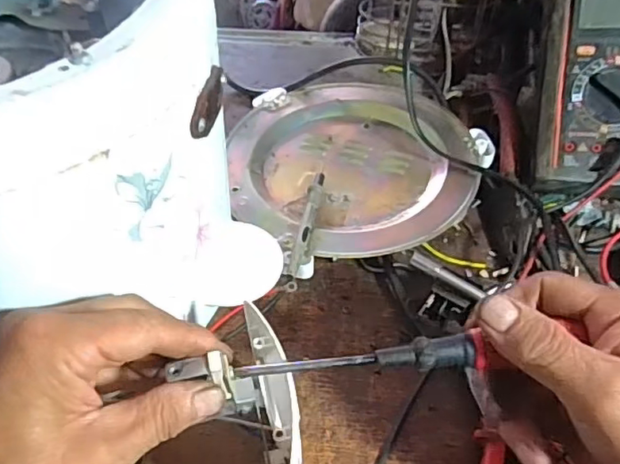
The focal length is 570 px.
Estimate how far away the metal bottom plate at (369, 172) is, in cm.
47.8
